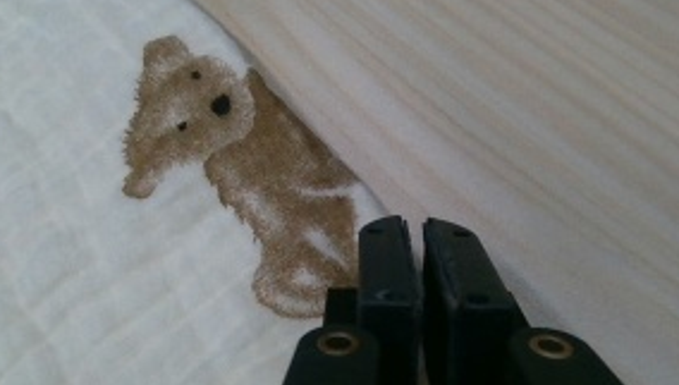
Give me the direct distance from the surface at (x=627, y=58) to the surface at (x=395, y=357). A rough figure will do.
11 centimetres
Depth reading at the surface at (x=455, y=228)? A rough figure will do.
9 centimetres
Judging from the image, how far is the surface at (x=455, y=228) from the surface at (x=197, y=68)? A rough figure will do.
9 centimetres
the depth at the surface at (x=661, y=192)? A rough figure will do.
12 centimetres
